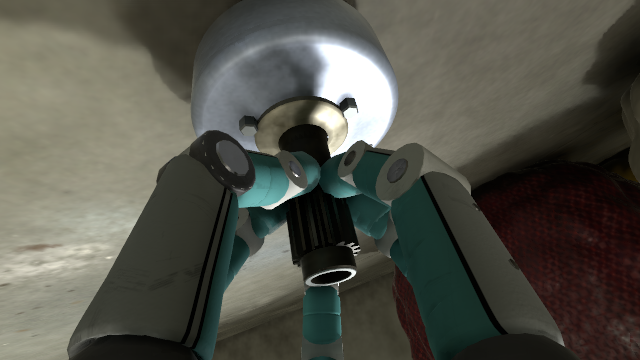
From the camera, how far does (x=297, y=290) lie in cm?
110.5

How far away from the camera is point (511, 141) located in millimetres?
483

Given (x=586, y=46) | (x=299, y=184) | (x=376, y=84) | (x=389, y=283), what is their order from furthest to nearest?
(x=389, y=283), (x=586, y=46), (x=376, y=84), (x=299, y=184)

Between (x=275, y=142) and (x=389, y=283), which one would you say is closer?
(x=275, y=142)

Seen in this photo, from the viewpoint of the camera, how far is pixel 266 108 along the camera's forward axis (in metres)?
0.148

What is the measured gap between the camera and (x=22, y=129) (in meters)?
0.169

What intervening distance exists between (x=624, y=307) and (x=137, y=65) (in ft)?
2.188

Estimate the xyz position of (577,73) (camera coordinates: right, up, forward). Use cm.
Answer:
(29.8, 12.3, 35.3)

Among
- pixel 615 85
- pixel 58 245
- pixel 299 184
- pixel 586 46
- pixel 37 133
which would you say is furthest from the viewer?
pixel 615 85

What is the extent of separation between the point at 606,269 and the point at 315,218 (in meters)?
0.583

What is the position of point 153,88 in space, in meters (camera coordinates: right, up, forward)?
(-0.096, 0.053, 0.175)

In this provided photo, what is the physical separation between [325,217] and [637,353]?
2.007ft

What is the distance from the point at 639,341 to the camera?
17.41 inches

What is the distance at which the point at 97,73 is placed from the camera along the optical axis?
156mm

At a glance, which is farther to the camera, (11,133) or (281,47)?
(11,133)

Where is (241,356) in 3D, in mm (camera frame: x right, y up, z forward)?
(-452, -1016, 1753)

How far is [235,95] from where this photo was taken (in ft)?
0.463

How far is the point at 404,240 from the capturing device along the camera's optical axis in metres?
0.064

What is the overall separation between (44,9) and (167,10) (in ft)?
0.152

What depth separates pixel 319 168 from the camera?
12.9 cm

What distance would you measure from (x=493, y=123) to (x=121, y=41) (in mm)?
405

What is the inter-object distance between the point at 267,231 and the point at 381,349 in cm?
183.1

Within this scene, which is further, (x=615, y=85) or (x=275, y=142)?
(x=615, y=85)
